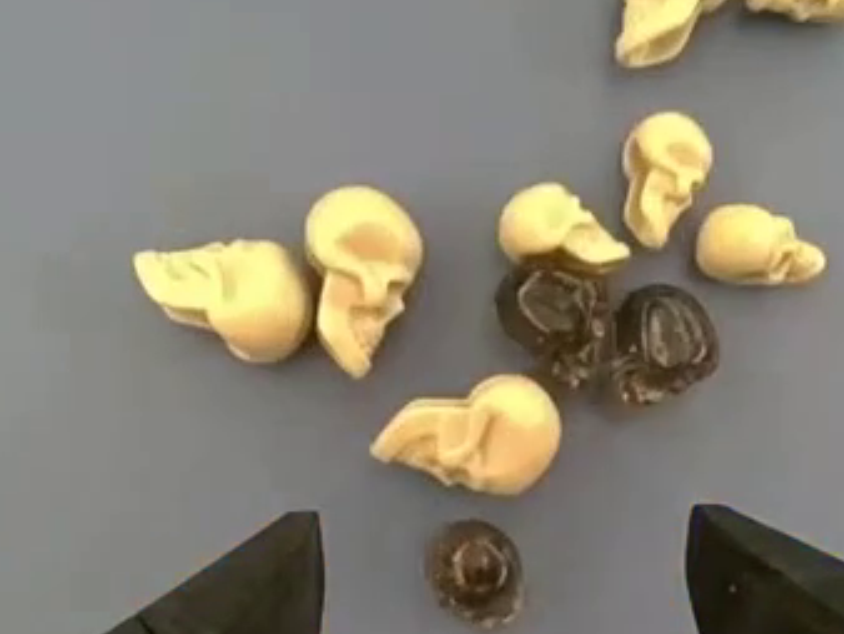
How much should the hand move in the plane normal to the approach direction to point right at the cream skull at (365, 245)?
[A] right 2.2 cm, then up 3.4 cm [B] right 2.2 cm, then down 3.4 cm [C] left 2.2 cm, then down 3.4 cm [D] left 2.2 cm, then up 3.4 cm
[D]

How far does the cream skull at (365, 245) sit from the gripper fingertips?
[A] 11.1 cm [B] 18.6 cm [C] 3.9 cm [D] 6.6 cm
[D]

